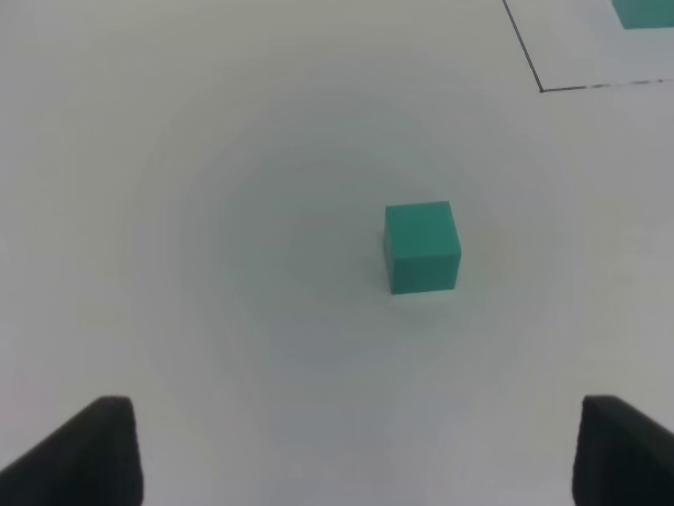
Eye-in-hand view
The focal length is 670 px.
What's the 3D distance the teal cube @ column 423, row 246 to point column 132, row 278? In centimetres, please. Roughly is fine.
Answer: Best guess: 19 centimetres.
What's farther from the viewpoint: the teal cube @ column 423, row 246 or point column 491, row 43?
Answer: It's point column 491, row 43.
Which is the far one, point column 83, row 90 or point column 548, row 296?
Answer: I think point column 83, row 90.
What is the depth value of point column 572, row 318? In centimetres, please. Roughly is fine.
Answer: Around 41 centimetres.
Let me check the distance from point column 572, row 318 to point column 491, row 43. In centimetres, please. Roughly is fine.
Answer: Around 26 centimetres.
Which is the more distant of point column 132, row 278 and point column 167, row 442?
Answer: Farther: point column 132, row 278
